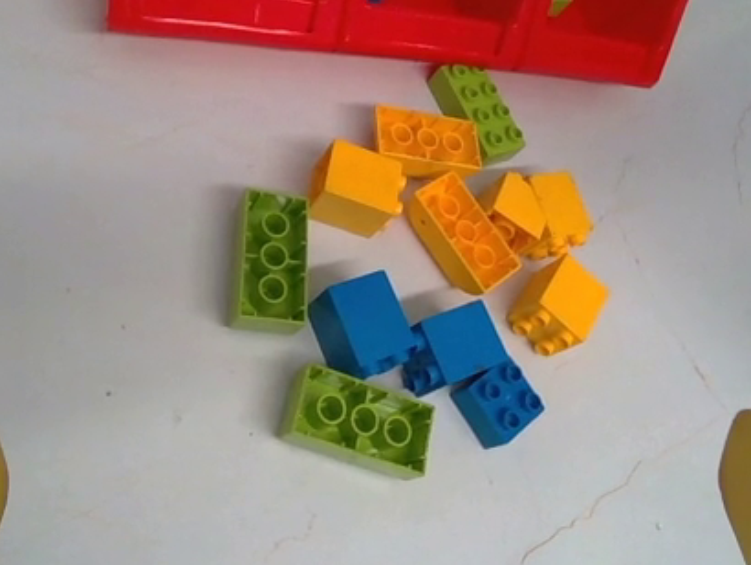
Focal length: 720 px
- Estimate how far the red tray at [222, 19] sits to the left or right of the gripper tips.
(1) right: 6.8 centimeters
(2) left: 6.8 centimeters
- (2)
